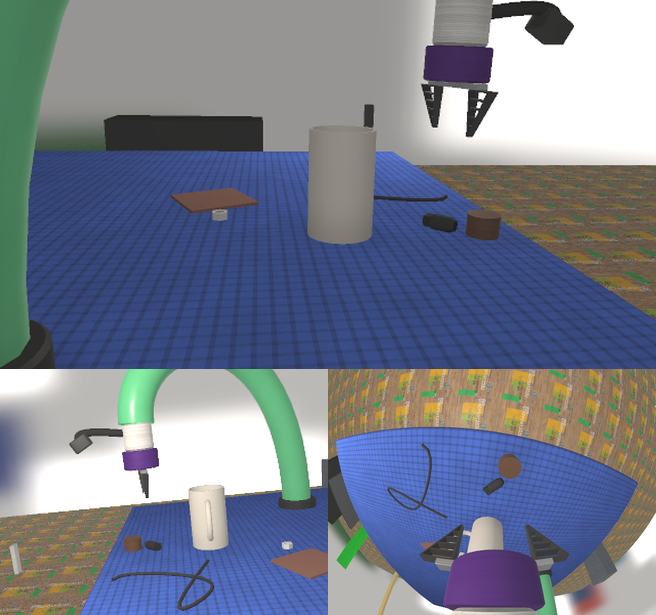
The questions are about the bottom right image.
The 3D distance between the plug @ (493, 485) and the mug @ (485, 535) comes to 0.088 m.
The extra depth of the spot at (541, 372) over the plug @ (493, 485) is 0.417 m.
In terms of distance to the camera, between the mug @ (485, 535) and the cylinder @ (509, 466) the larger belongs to the mug.
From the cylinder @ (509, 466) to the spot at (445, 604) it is 0.176 m.
